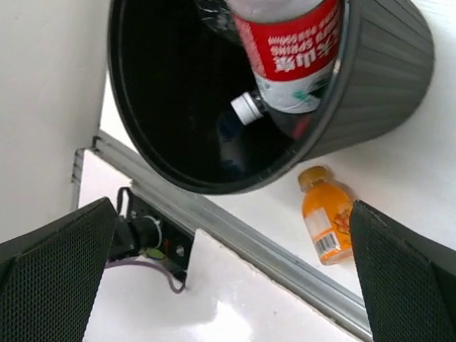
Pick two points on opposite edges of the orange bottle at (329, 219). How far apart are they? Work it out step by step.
True size ≈ 12.4 cm
Endpoints: (325, 167), (333, 264)
Apparent size = √((333 - 325)² + (264 - 167)²) = 97 px
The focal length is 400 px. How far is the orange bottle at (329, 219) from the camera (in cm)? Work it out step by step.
Distance from the camera = focal length · true size / apparent size = 400 · 12.4 / 97 = 51.1 cm
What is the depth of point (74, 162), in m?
0.963
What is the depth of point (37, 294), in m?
0.096
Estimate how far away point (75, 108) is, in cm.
91.1
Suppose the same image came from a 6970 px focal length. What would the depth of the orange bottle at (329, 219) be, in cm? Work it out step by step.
Distance from the camera = focal length · true size / apparent size = 6970 · 12.4 / 97 = 891.0 cm
